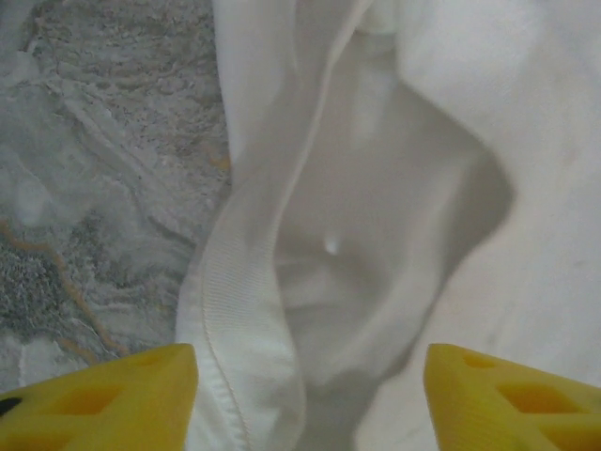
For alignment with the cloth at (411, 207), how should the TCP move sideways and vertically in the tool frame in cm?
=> 3.6 right, then 2.1 up
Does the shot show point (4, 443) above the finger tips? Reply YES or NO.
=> NO
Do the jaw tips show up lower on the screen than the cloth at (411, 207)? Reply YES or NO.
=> YES
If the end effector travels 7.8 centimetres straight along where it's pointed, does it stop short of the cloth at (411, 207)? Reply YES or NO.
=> NO
